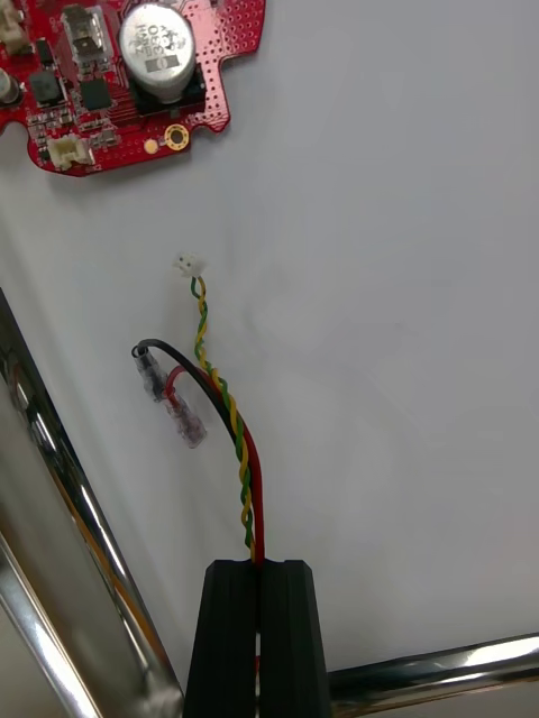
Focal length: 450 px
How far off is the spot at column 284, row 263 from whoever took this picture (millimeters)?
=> 126 mm
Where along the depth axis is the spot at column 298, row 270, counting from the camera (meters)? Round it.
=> 0.13 m
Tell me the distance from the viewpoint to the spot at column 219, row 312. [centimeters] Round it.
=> 13 cm
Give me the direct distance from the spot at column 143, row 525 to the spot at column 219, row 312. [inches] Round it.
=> 3 in
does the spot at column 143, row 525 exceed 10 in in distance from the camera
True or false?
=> False
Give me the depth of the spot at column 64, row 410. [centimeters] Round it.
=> 14 cm
